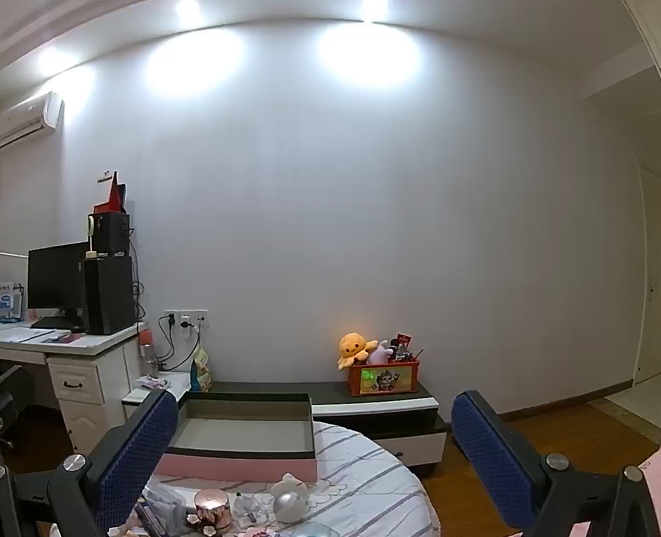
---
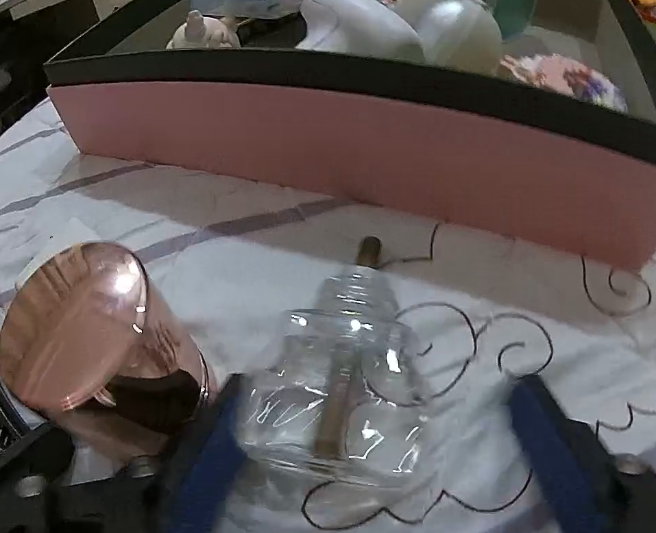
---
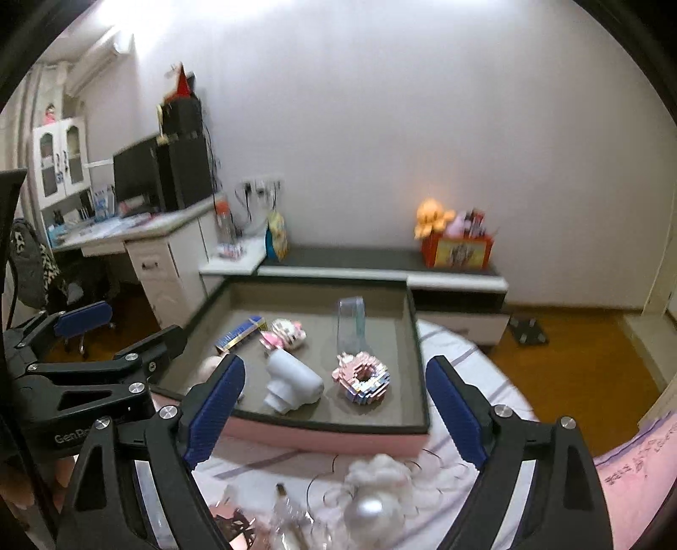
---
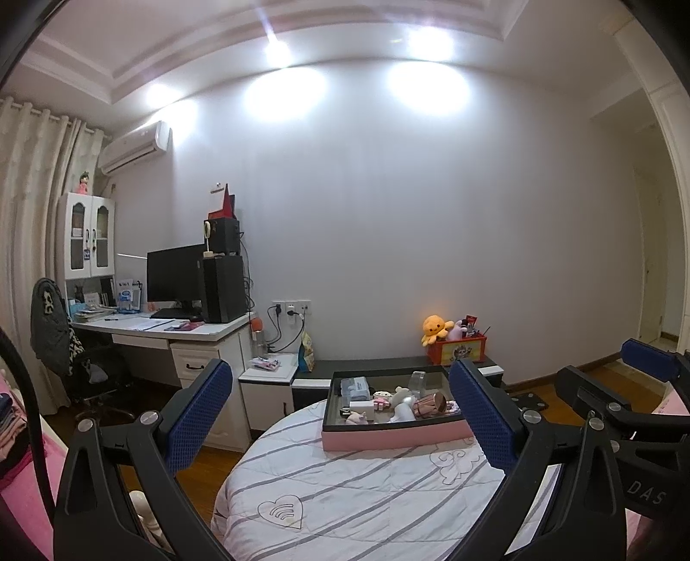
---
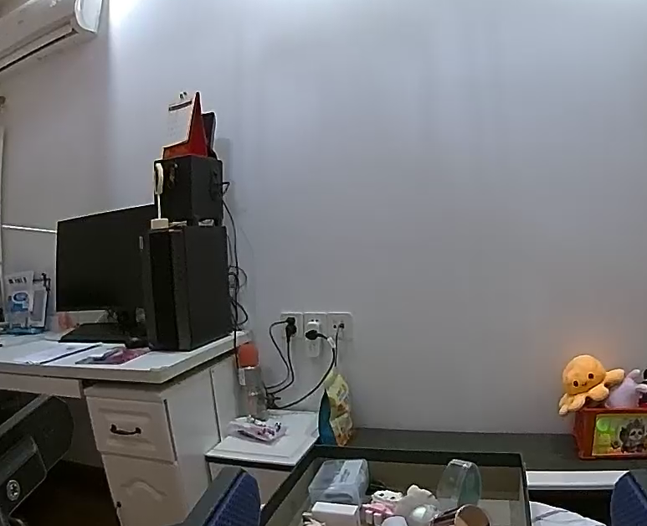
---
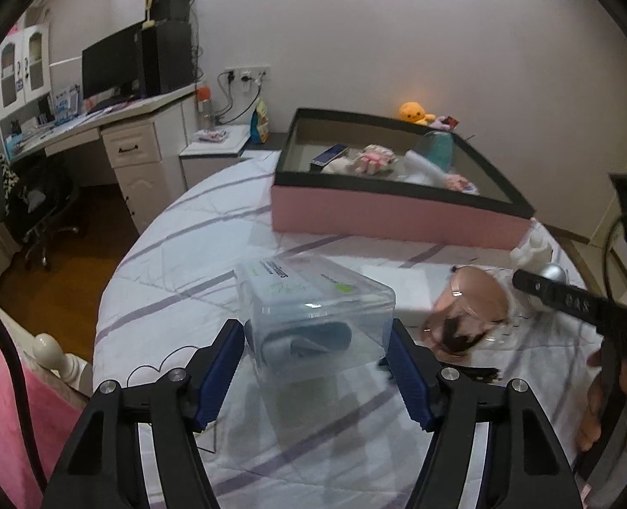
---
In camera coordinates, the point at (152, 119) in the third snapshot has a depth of 1.1 m.
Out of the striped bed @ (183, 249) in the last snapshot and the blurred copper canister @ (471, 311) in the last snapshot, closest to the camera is the blurred copper canister.
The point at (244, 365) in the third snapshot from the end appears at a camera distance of 1.4 m.
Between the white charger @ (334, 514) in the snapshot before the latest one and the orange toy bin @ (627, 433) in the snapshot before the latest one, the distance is 1.1 m.
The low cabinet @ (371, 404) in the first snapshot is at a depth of 1.3 m.
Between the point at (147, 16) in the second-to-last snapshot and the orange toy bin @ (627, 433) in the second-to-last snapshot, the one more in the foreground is the orange toy bin @ (627, 433) in the second-to-last snapshot.
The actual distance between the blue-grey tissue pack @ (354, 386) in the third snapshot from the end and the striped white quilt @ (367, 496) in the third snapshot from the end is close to 0.3 m.
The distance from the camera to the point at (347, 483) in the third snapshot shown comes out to 0.2 m.
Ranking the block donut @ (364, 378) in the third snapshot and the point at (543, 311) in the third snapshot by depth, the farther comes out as the point at (543, 311) in the third snapshot.
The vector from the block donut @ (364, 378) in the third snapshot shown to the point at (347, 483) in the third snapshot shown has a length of 0.1 m.
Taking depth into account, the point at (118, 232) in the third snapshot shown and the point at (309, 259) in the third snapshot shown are 1.0 m apart.
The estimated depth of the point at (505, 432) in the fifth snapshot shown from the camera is 1.5 m.
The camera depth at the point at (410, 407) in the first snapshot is 1.3 m.
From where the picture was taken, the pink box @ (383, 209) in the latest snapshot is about 0.2 m away.
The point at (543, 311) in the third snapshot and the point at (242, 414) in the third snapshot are 1.9 m apart.
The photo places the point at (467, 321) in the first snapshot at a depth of 1.7 m.
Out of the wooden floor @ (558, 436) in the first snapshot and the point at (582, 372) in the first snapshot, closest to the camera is the wooden floor @ (558, 436) in the first snapshot.
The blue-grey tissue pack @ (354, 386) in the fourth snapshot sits 0.5 m from the camera.
